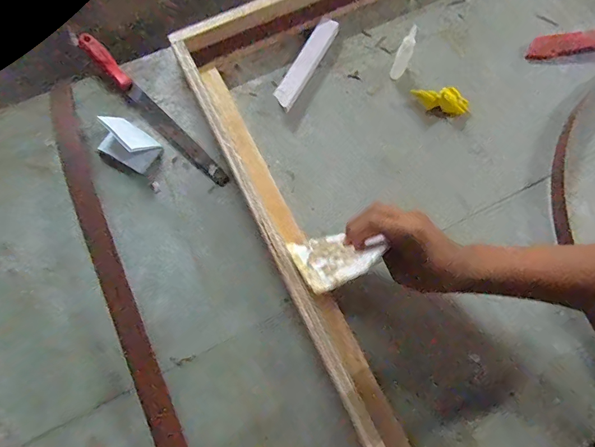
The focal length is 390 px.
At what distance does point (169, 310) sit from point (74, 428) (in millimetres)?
158

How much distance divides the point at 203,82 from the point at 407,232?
343 millimetres

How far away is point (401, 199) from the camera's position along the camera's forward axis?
0.523 m

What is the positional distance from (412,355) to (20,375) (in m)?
0.460

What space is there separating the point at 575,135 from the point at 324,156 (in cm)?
35.6

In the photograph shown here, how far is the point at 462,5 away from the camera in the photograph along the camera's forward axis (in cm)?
62.9

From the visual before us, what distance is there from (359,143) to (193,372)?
0.368m

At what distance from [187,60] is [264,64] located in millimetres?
117

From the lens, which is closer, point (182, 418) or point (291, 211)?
point (182, 418)

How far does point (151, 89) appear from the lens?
562 mm

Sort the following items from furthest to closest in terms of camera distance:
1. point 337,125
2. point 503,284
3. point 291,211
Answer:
1. point 337,125
2. point 291,211
3. point 503,284

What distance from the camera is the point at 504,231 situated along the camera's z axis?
50.0 cm

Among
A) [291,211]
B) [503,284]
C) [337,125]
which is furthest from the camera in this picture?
[337,125]

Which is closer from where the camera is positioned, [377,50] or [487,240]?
[487,240]

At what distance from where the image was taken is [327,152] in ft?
1.783

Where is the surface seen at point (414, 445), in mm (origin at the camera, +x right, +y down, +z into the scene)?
(126, 238, 414)

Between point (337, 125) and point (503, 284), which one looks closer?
point (503, 284)

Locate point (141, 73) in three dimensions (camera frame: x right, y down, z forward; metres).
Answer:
(-0.234, -0.225, 0.578)

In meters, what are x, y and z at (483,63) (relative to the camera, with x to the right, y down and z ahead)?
(0.284, -0.243, 0.587)

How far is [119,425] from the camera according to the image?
42.9 centimetres

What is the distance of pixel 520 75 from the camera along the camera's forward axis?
57.9 cm

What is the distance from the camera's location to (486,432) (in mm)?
433

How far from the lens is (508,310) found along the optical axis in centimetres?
46.2
